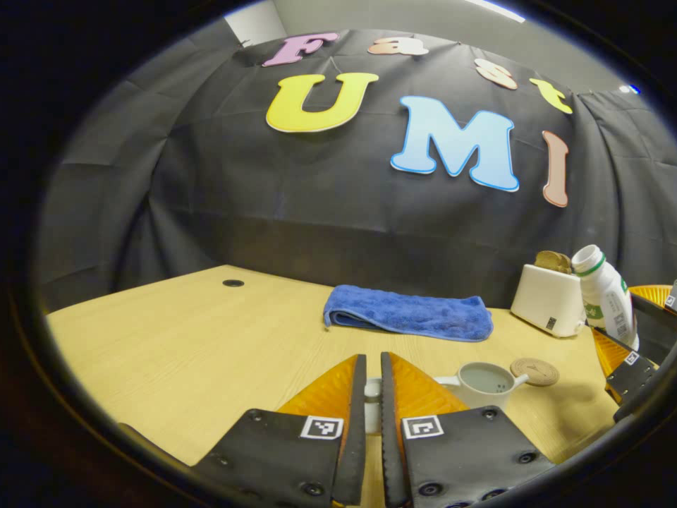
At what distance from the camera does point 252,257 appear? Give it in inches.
26.7
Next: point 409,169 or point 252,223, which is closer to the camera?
point 409,169
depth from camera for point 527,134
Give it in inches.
17.6
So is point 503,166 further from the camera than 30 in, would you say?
no
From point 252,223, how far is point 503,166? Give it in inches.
31.0
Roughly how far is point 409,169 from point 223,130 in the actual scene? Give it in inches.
25.4
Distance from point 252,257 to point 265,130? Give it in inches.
18.2
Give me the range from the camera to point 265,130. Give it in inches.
23.0
